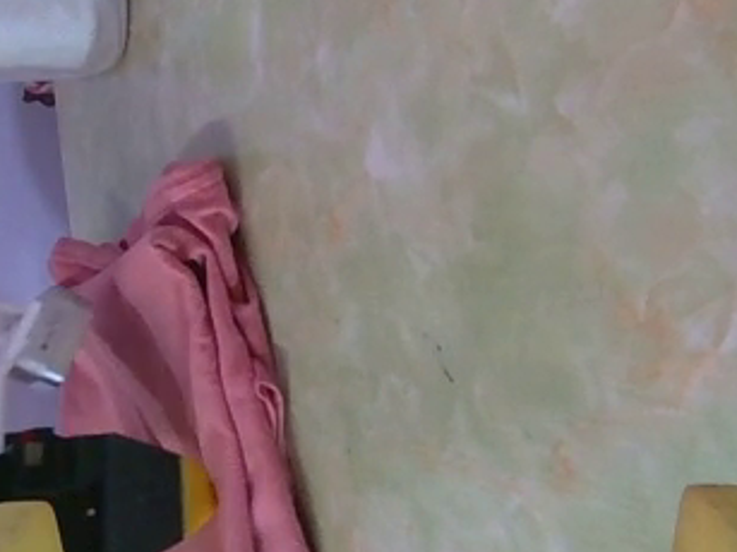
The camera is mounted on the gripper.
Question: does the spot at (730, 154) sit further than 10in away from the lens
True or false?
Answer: False.

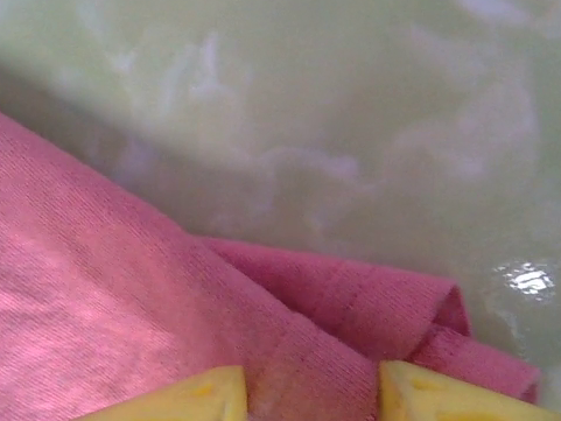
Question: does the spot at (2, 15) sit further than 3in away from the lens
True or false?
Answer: True.

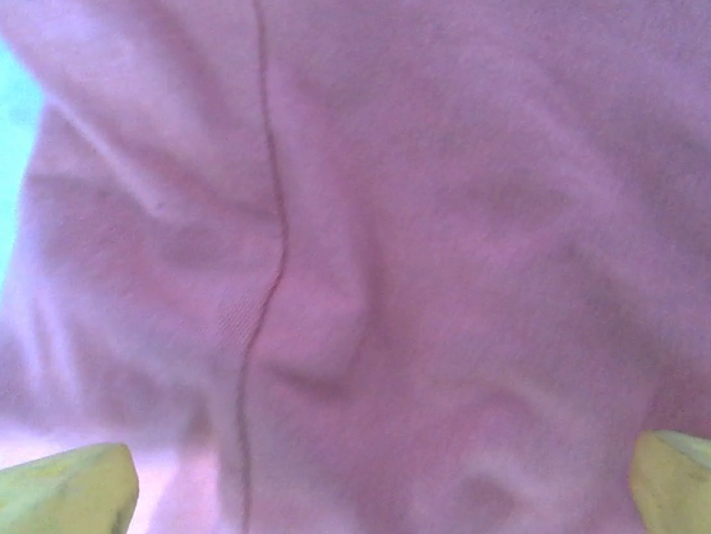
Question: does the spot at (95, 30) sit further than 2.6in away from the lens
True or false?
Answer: True.

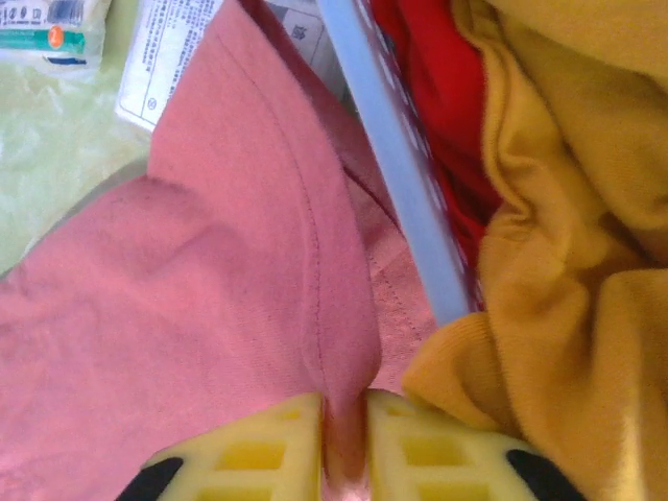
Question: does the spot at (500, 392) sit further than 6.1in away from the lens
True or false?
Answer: False.

